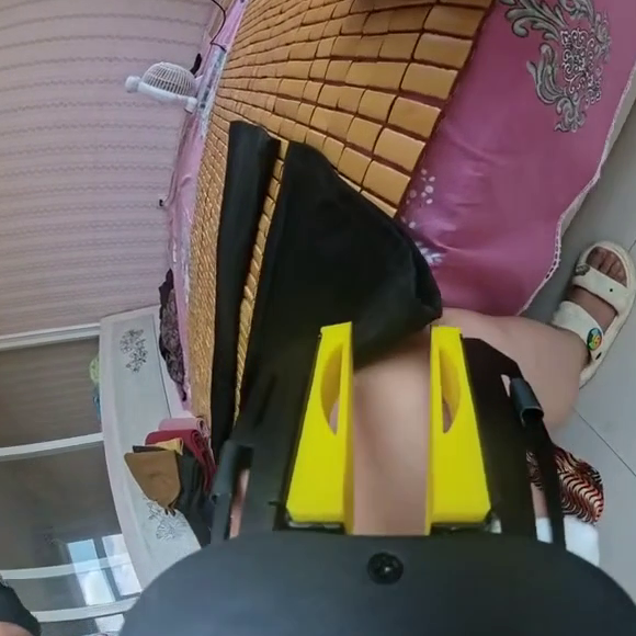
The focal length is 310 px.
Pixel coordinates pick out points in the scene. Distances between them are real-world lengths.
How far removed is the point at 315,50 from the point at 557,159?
239 millimetres

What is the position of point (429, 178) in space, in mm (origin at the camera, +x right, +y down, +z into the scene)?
(63, -85, 165)

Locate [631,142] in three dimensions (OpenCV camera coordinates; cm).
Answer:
(49.8, -31.1, 28.0)

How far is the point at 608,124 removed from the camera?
0.168m

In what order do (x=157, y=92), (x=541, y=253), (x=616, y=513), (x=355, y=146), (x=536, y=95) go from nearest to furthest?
(x=536, y=95) < (x=355, y=146) < (x=541, y=253) < (x=616, y=513) < (x=157, y=92)

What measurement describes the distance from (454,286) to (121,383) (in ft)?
6.137

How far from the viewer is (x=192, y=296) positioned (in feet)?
2.964

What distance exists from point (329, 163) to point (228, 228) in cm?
28.7

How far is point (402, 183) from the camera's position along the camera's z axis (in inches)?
6.49

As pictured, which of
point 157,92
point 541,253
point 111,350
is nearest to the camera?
point 541,253

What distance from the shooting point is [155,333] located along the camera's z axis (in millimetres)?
1888

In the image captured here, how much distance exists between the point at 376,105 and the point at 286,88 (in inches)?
6.95

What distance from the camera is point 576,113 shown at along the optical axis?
14.4cm

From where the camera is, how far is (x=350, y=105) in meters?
0.195

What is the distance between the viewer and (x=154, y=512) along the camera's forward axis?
1.093m

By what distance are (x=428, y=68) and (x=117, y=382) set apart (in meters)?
1.942

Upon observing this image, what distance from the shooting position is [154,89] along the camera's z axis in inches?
31.73

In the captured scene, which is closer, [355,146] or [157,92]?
[355,146]

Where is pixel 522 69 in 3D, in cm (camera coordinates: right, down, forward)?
(10.6, -14.5, 11.4)

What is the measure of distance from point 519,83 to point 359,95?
10.9 cm

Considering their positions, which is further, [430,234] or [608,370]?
[608,370]

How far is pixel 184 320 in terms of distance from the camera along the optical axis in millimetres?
1121

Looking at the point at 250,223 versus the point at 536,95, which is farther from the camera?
the point at 250,223
